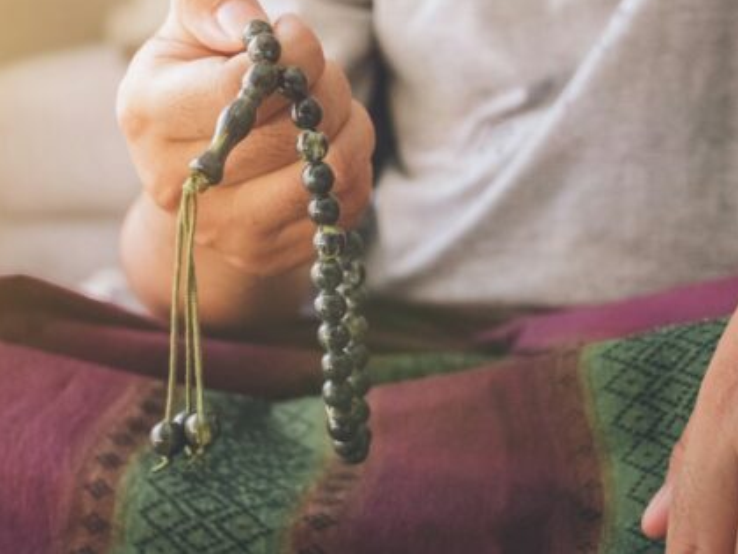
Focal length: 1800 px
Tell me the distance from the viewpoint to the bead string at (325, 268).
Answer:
62.1 centimeters.
